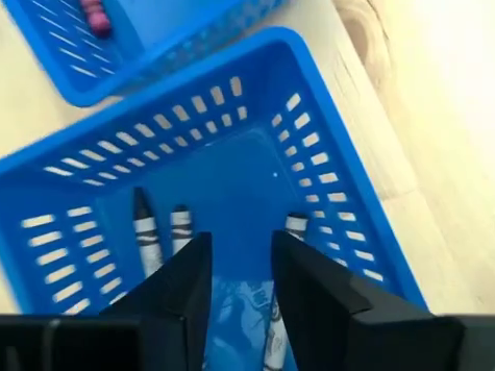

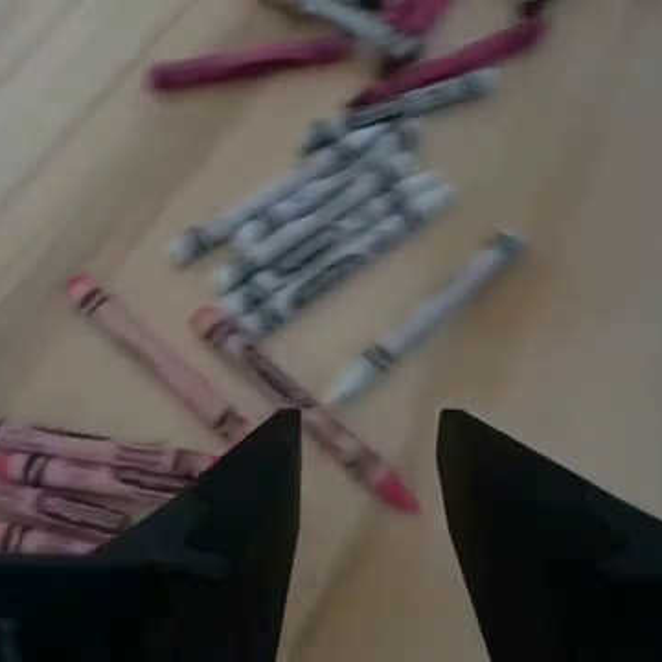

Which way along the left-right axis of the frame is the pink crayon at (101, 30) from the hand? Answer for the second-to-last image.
left
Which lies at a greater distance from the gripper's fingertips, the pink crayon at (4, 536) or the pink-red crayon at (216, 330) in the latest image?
the pink crayon
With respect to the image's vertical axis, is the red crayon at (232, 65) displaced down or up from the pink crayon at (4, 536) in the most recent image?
up
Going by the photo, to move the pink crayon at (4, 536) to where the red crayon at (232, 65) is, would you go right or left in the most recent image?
right
